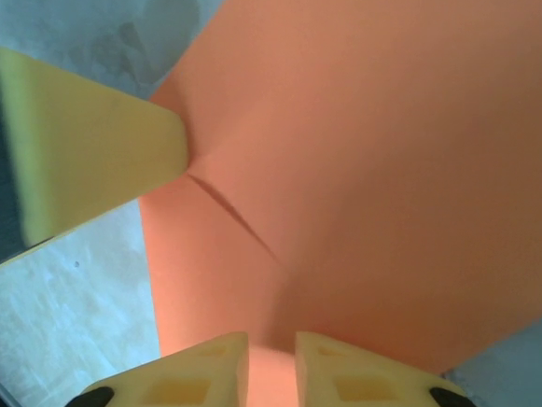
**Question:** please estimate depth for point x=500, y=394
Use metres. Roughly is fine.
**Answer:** The camera is 0.08 metres from point x=500, y=394.

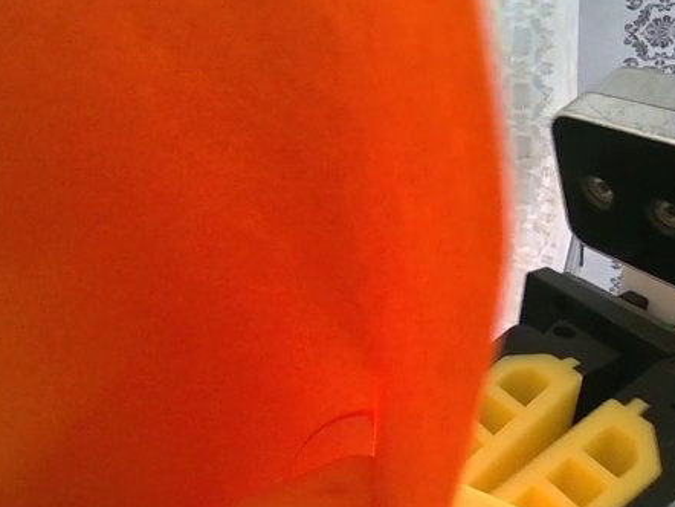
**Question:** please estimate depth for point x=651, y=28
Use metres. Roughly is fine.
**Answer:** The camera is 0.58 metres from point x=651, y=28.

